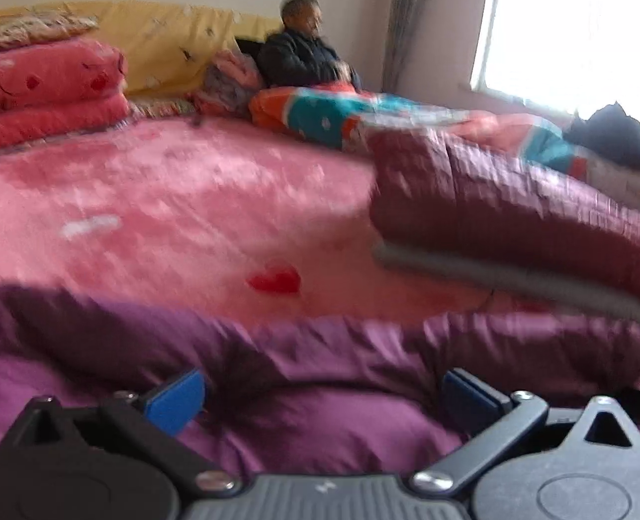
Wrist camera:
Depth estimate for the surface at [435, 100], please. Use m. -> around 2.2 m
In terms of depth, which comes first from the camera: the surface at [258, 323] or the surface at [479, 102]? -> the surface at [258, 323]
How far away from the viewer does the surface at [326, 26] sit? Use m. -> around 1.9 m
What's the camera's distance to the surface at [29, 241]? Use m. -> around 0.3 m
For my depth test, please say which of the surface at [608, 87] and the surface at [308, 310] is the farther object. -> the surface at [608, 87]
